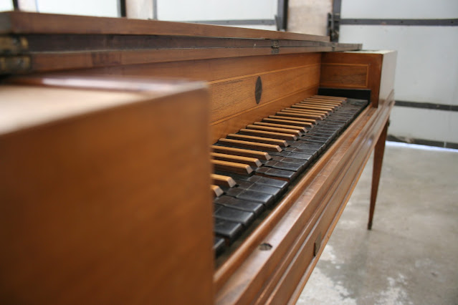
- Quick check: how far is the tapered wooden leg at (376, 172) from the spot at (180, 207)? Use a full sentence.
- The actual distance between the tapered wooden leg at (376, 172) and the spot at (180, 207) is close to 87.7 inches.
- How far away from the viewer does the spot at (6, 153) sit? Use a full sentence.
- The photo places the spot at (6, 153) at a depth of 29.6 inches.
- Has the tapered wooden leg at (376, 172) got more than 200 inches of space between it and the camera? Write 1 for yes and 0 for no.
- 0
- What distance separates the spot at (393, 262) from the spot at (6, 153)? Use a full sentence.
- The spot at (393, 262) and the spot at (6, 153) are 83.5 inches apart.
- Estimate how far from the lens the spot at (180, 207) is. Use a full sentence.
- In this image, the depth of the spot at (180, 207) is roughly 34.2 inches.
- Give the depth of the spot at (393, 262) relative to the camera. Use a full sentence.
- Relative to the camera, the spot at (393, 262) sits at a depth of 100.6 inches.
- Give me the depth of the spot at (34, 45). Use a full sentence.
- The spot at (34, 45) has a depth from the camera of 38.5 inches.
